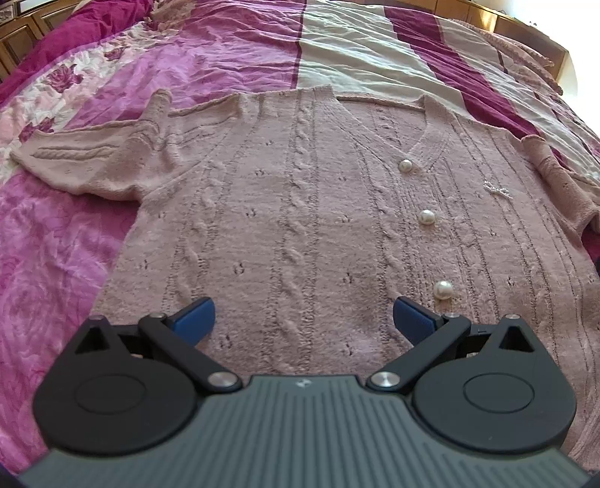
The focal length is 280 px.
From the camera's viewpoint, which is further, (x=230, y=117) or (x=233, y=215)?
(x=230, y=117)

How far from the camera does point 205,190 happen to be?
0.22 m

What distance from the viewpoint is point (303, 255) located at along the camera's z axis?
0.598 ft

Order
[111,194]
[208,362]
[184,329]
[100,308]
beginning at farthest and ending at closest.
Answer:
[111,194]
[100,308]
[184,329]
[208,362]

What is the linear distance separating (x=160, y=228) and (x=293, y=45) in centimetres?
50.0

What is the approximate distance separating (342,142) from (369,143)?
29 millimetres

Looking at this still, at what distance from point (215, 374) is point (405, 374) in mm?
48

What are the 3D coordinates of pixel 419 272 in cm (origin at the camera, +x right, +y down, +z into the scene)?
(7.8, 2.8, 17.7)

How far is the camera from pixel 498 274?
175mm

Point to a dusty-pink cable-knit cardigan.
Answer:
(300, 210)

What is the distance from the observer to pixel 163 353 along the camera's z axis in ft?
0.23

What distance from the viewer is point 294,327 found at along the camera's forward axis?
0.496 feet

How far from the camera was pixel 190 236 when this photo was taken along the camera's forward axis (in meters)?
0.19

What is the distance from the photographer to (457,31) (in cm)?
65.4

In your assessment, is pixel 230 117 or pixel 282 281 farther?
pixel 230 117

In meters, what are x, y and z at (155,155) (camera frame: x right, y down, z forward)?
(-0.154, -0.078, 0.253)

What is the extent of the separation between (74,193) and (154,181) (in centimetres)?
9.5

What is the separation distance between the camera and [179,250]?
7.10 inches
